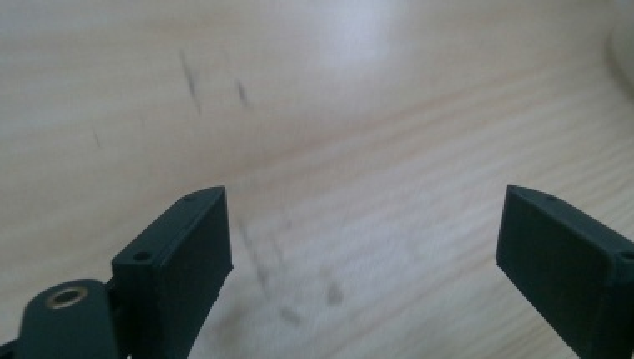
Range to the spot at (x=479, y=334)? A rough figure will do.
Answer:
13 cm, roughly.
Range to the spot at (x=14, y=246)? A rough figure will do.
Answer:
13 cm, roughly.
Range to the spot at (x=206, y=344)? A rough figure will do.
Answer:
12 cm, roughly.
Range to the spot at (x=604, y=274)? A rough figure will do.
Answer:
6 cm, roughly.
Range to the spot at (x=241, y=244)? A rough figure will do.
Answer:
14 cm, roughly.
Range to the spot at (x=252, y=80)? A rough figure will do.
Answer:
19 cm, roughly.
